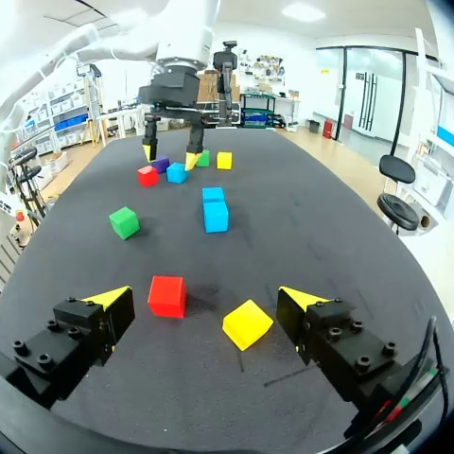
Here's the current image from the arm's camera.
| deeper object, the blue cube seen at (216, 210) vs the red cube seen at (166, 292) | the blue cube |
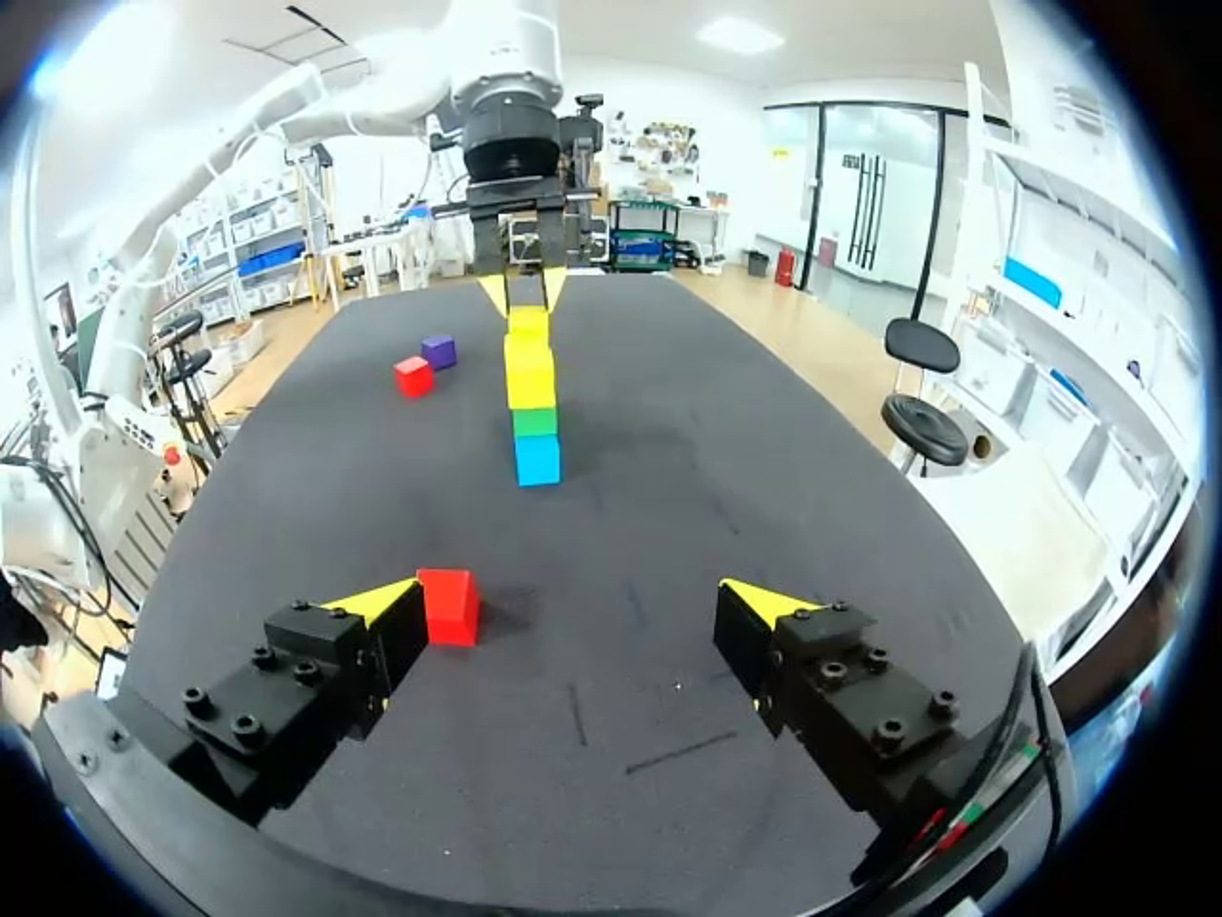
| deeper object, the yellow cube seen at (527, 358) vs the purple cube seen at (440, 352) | the purple cube |
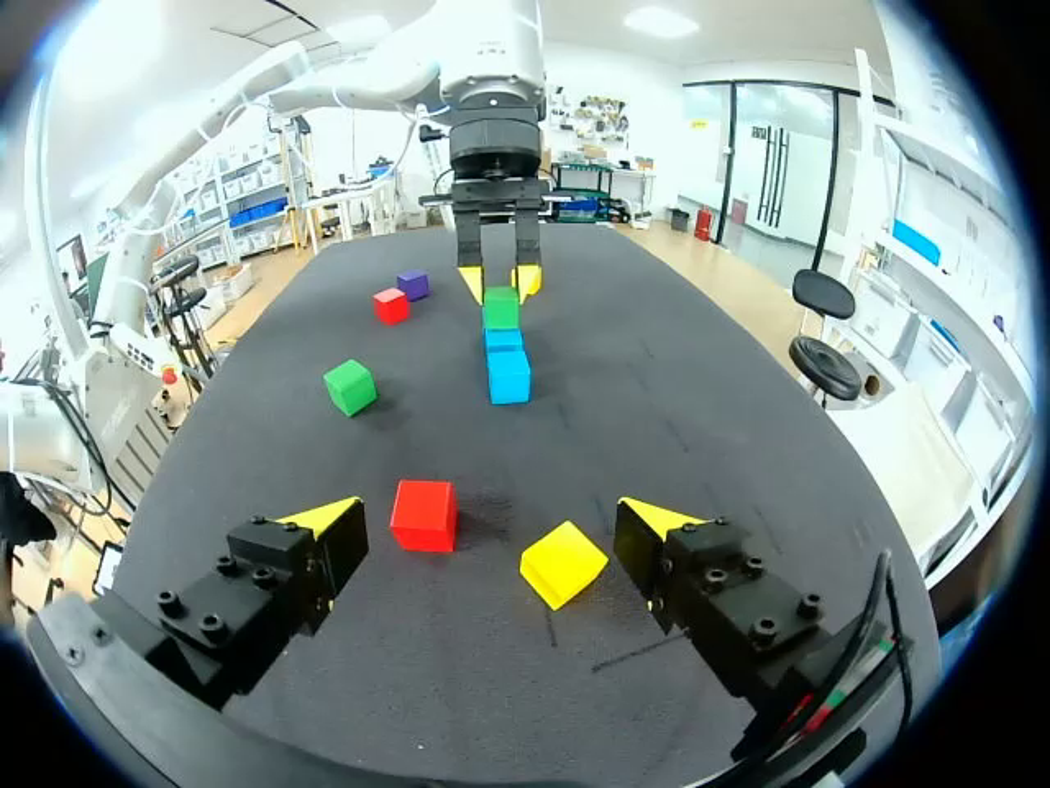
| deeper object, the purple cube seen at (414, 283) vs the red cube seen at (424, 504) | the purple cube |
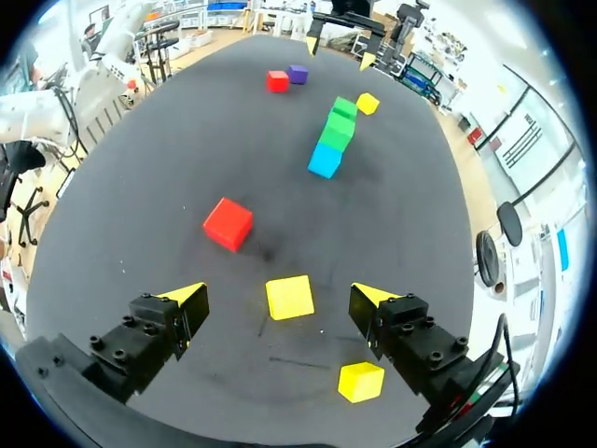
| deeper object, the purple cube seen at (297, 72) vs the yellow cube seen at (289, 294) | the purple cube |
